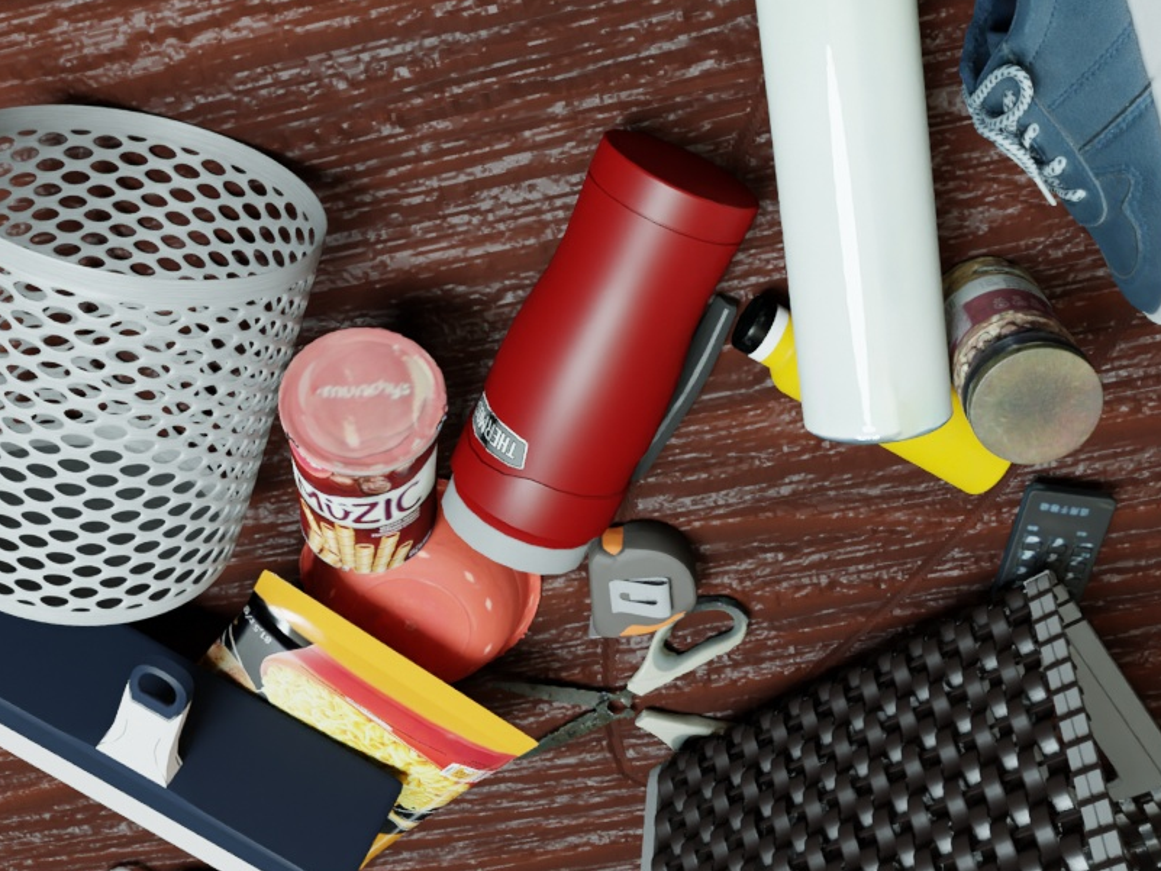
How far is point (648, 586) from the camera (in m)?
0.679
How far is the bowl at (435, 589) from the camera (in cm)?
70.2
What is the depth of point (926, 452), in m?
0.622
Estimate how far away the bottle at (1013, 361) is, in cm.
59.9
